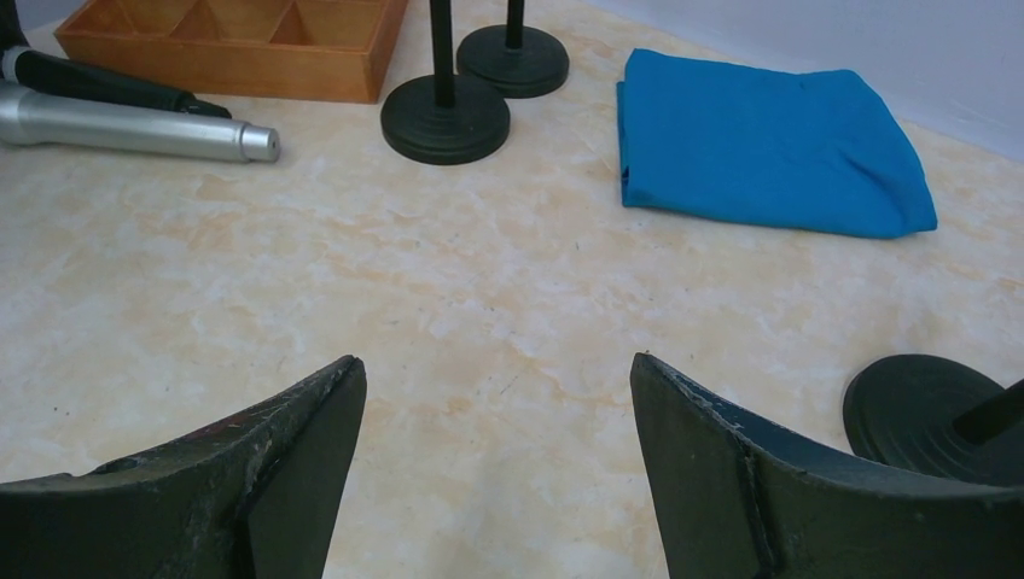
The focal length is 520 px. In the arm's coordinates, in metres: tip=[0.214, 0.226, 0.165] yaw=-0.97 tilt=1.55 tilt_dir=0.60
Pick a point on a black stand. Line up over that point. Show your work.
Black stand: at (513, 54)
Where the gripper would land: (487, 522)
Error right in the image: about 0.014 m
Error up in the image: about 0.415 m
Image right, in the arm's axes = (cos(yaw), sin(yaw)) = (cos(-0.97), sin(-0.97)) = (0.565, -0.825)
Image up, in the arm's axes = (-sin(yaw), cos(yaw)) = (0.825, 0.565)
Move = error right * image right + error up * image up = 0.014 * (0.565, -0.825) + 0.415 * (0.825, 0.565) = (0.350, 0.223) m
Goal = tip + move = (0.214, 0.226) + (0.350, 0.223) = (0.564, 0.449) m
Length of the move = sqrt(0.350^2 + 0.223^2) = 0.415 m
Lined up before moving (within 0.02 m)? 0.415 >= 0.02, so no
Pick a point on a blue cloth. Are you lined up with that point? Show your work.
Blue cloth: at (758, 147)
Where the gripper would land: (487, 522)
Error right in the image: about 0.221 m
Error up in the image: about 0.293 m
Image right, in the arm's axes = (cos(yaw), sin(yaw)) = (cos(-0.97), sin(-0.97)) = (0.565, -0.825)
Image up, in the arm's axes = (-sin(yaw), cos(yaw)) = (0.825, 0.565)
Move = error right * image right + error up * image up = 0.221 * (0.565, -0.825) + 0.293 * (0.825, 0.565) = (0.367, -0.017) m
Goal = tip + move = (0.214, 0.226) + (0.367, -0.017) = (0.581, 0.209) m
Length of the move = sqrt(0.367^2 + (-0.017)^2) = 0.367 m
Lined up (within 0.02 m)? 0.367 >= 0.02, so no
